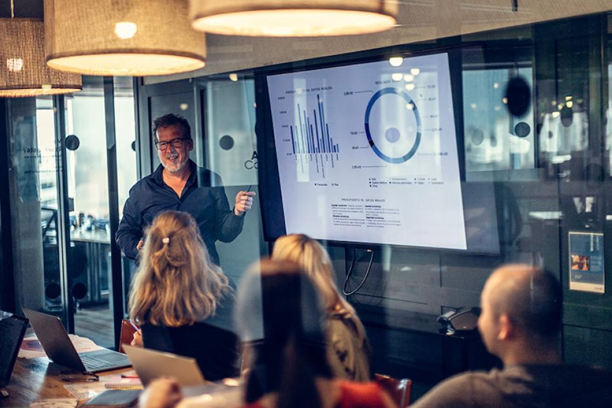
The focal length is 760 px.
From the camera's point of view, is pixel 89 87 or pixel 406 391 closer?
pixel 406 391

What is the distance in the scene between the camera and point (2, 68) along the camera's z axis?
313 centimetres

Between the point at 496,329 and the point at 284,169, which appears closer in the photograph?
the point at 496,329

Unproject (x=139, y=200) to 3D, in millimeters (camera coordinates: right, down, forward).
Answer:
(-1111, -25, 5035)

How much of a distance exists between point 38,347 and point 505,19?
263 centimetres

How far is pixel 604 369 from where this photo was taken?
3314mm

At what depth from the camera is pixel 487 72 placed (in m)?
3.73

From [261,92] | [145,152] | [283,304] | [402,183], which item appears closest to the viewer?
[283,304]

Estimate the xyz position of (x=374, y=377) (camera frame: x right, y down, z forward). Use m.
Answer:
(0.21, 0.53, 2.28)

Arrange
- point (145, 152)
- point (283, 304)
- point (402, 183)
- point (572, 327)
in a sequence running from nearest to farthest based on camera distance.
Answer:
point (283, 304) → point (572, 327) → point (402, 183) → point (145, 152)

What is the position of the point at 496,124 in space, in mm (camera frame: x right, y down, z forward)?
(940, -392, 3732)

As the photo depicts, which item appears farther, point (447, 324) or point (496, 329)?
point (447, 324)

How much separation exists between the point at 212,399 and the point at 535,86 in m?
2.45

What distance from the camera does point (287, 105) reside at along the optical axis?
15.4 ft

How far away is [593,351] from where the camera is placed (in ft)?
11.2

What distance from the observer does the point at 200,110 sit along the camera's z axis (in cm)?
542

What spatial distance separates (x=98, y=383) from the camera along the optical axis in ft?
8.74

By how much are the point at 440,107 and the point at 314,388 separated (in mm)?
2438

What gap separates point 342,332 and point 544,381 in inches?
24.9

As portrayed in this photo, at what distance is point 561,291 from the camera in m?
3.49

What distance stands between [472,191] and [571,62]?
81 centimetres

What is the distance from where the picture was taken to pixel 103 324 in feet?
20.4

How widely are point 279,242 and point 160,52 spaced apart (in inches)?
34.8
